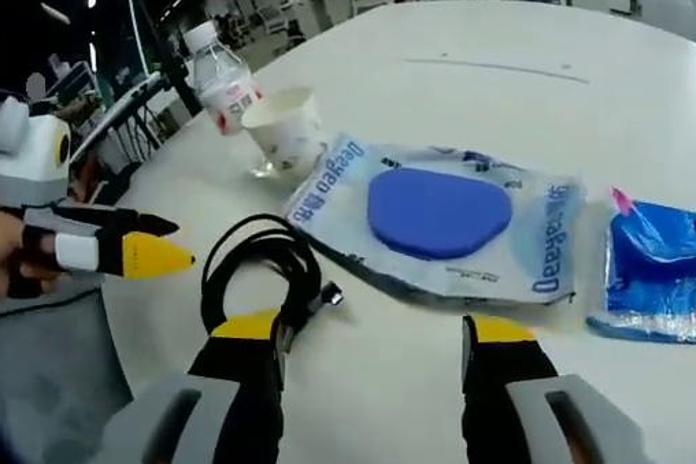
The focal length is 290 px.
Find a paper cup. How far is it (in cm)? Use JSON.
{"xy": [282, 122], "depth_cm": 21.2}
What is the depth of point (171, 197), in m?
0.343
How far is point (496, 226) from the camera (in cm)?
17.3
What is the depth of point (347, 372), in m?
0.142
